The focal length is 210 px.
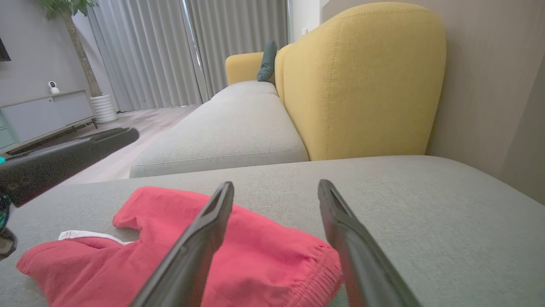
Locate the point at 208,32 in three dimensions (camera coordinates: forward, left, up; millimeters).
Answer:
(3242, 1002, 2168)

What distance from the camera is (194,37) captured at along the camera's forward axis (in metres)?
3.27

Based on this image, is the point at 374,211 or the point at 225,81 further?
the point at 225,81

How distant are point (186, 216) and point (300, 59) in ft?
2.34

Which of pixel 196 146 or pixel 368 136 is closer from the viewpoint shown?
pixel 368 136

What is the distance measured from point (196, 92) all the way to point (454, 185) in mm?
3929

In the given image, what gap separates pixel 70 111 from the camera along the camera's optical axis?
2.31 meters

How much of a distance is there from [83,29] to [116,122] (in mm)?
1564

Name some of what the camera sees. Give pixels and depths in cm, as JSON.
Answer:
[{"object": "yellow backrest", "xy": [362, 81], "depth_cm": 47.9}]

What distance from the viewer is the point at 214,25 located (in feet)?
10.53

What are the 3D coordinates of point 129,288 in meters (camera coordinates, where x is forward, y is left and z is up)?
(0.180, 0.126, -0.104)

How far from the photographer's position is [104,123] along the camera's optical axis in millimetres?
2905

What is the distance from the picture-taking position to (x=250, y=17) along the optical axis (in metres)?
3.18

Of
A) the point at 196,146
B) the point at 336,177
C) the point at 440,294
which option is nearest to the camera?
the point at 440,294

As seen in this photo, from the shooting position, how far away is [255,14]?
3160mm

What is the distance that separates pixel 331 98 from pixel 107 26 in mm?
4316

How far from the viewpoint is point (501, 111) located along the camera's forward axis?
385 millimetres

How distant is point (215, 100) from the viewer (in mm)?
1444
